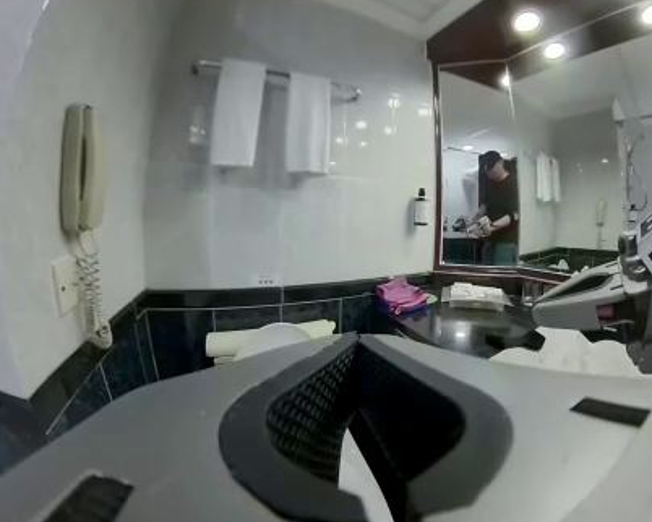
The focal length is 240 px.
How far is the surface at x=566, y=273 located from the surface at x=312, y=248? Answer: 1032 mm
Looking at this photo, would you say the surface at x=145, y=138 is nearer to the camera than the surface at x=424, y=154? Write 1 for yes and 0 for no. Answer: 1
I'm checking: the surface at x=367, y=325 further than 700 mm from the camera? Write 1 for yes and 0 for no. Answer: 1
